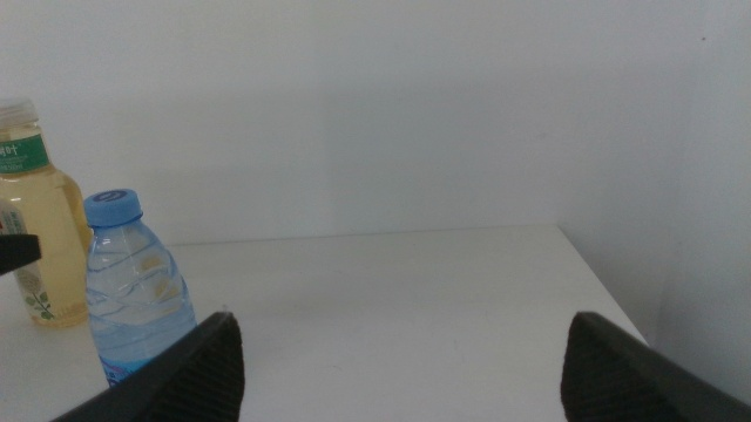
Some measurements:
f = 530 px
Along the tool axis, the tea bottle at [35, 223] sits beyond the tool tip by 0.32 m.
